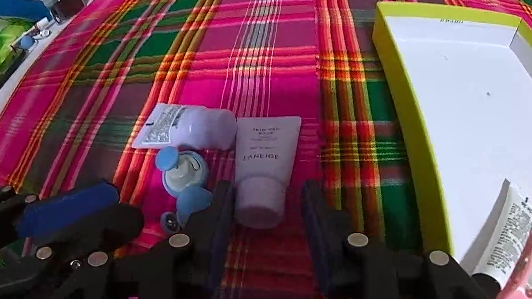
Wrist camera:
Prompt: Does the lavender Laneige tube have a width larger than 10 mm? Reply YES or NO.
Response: YES

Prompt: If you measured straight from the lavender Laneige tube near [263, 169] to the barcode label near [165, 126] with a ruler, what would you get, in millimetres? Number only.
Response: 69

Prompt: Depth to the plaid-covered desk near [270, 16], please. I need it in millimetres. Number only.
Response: 241

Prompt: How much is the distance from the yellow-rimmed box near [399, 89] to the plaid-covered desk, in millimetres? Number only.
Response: 144

